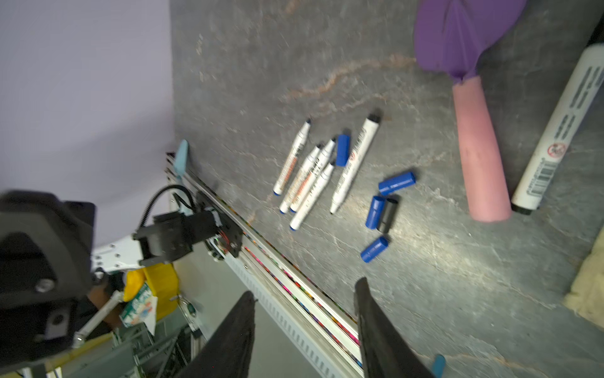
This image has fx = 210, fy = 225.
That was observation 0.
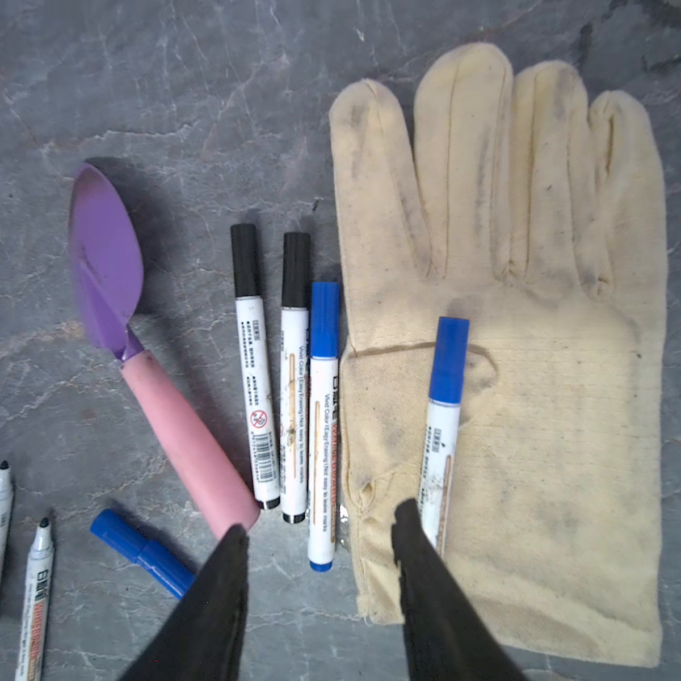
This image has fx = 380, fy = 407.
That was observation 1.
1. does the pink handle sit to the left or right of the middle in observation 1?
Left
